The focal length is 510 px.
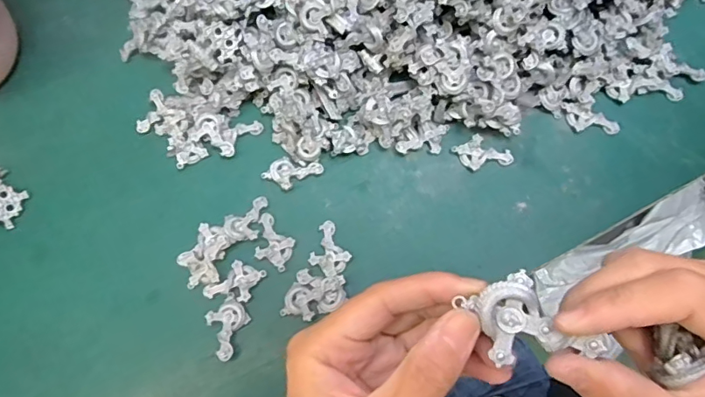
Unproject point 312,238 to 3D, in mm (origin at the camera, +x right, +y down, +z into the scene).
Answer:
(-34, 34, 431)

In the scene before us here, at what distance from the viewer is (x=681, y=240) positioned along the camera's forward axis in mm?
820

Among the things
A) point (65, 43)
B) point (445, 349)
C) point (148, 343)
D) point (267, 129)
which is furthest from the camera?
point (65, 43)

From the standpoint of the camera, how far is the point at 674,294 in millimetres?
159

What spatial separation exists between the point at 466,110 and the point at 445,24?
0.244 feet

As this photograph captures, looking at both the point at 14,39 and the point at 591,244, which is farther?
the point at 591,244

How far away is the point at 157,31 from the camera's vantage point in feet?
1.522

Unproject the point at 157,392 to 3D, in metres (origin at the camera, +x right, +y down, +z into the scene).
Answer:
(-0.154, 0.153, 0.403)

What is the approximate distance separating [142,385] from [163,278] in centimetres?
8.5

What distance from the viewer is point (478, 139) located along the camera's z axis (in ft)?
1.471

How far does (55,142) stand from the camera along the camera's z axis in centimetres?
47.2

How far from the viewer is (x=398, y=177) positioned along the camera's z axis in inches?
17.53

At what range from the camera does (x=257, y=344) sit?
41.6cm

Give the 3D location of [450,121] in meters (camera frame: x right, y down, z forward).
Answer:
(0.087, -0.068, 0.453)

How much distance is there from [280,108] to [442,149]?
14.6 cm

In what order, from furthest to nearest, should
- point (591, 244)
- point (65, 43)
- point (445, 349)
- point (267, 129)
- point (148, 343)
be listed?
point (591, 244) > point (65, 43) > point (267, 129) > point (148, 343) > point (445, 349)

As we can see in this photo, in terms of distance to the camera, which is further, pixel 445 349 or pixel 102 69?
pixel 102 69

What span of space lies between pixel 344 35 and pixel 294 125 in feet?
0.288

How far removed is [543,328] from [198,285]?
0.316m

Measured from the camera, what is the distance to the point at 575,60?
0.453 meters

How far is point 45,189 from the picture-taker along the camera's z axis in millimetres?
455

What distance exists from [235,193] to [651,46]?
0.391 metres

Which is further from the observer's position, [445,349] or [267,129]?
[267,129]
